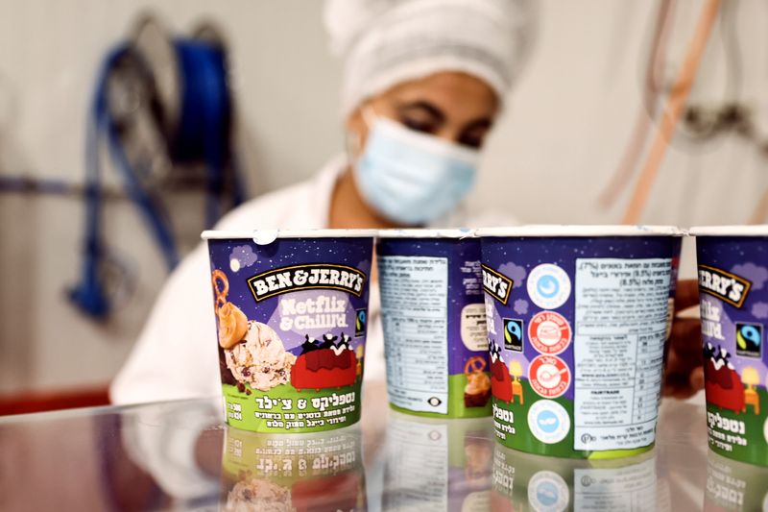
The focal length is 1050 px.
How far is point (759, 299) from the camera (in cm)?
45.9
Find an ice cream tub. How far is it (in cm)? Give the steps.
Position in the image: (579, 335)
Endpoints: (571, 456), (585, 226)
Size in pixels = √((585 - 571)² + (456 - 226)²) = 230 px
True size ≈ 10.9 cm
Depth = focal length · true size / size in pixels = 1050 · 10.9 / 230 = 49.8 cm
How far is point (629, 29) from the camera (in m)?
1.24
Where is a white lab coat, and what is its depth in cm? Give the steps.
Position in the image: (190, 303)
Endpoints: (109, 389), (498, 216)
Size in pixels = √((498 - 109)² + (389 - 216)²) = 426 px
True size ≈ 42.4 cm
Depth = focal length · true size / size in pixels = 1050 · 42.4 / 426 = 104.5 cm
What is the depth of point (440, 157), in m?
1.06
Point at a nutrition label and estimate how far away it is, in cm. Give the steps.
Position in the image: (619, 351)
Endpoints: (612, 449), (625, 260)
Size in pixels = √((625 - 612)² + (449 - 260)²) = 189 px
True size ≈ 8.8 cm
Depth = focal length · true size / size in pixels = 1050 · 8.8 / 189 = 48.9 cm
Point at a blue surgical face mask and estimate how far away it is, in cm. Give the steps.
Position in the image: (413, 173)
Endpoints: (357, 160), (471, 186)
Size in pixels = √((471 - 357)² + (186 - 160)²) = 117 px
True size ≈ 12.1 cm
Depth = focal length · true size / size in pixels = 1050 · 12.1 / 117 = 108.6 cm
